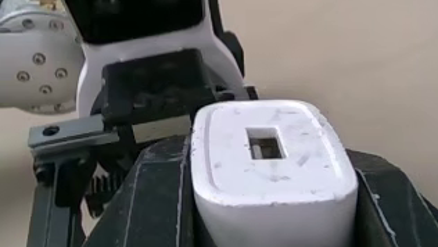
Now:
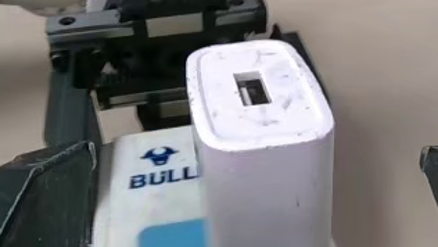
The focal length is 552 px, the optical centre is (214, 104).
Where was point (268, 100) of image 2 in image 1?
moved
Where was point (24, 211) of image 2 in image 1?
on the gripper
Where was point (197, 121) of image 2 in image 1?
moved
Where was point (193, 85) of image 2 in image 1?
moved
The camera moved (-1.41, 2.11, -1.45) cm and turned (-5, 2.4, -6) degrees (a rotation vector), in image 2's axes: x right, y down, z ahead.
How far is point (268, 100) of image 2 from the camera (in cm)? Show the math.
Match in image 1: it moved, so can't triangulate
Estimated depth ≈ 10.4 cm
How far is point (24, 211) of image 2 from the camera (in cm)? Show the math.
Match in image 1: it moves with the camera, so can't triangulate
Estimated depth ≈ 7.0 cm
